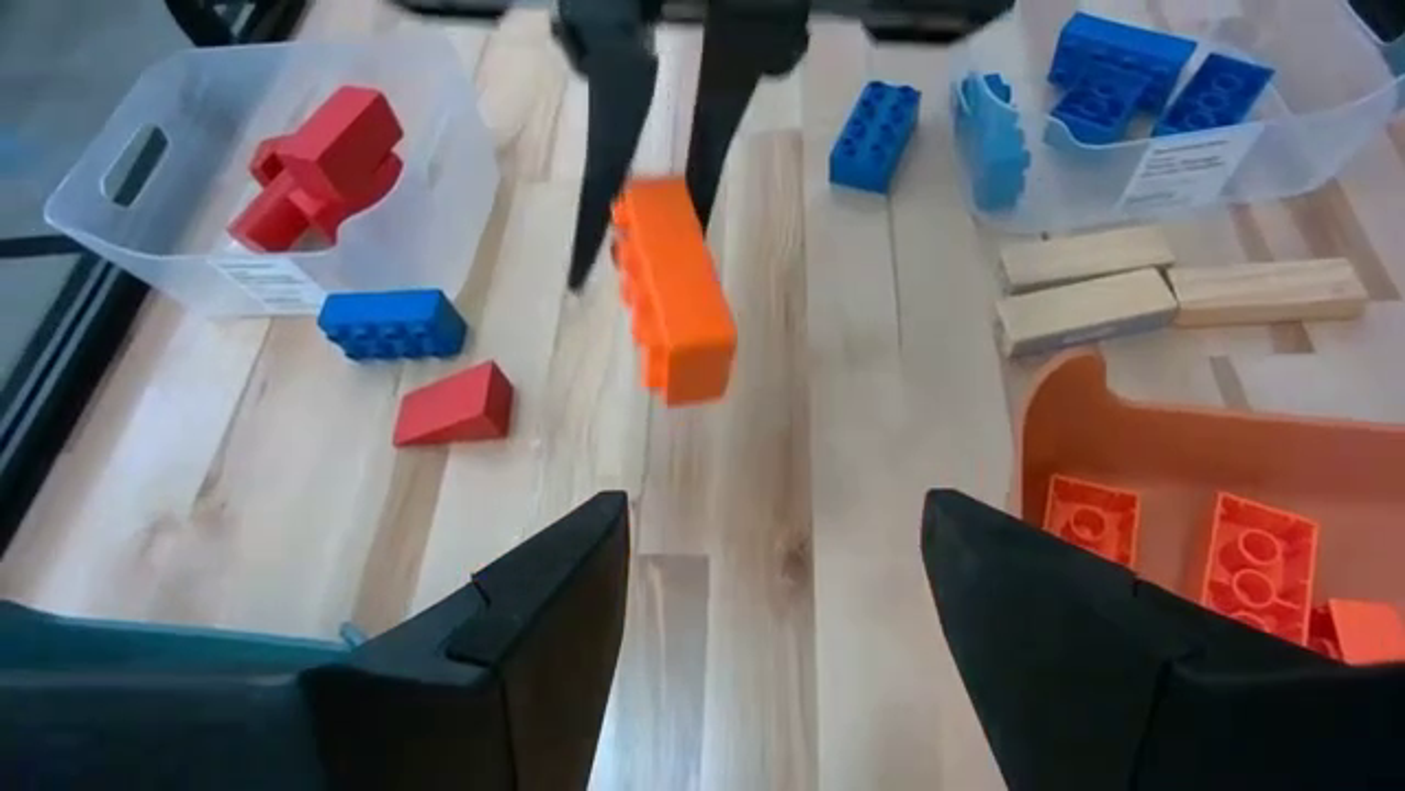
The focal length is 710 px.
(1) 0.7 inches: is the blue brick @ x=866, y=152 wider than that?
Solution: Yes
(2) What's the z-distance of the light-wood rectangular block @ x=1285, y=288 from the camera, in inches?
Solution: About 12.3 inches
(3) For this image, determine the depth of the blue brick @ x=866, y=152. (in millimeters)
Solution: About 383 millimeters
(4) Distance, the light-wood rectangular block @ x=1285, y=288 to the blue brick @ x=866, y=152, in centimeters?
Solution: About 20.4 centimeters
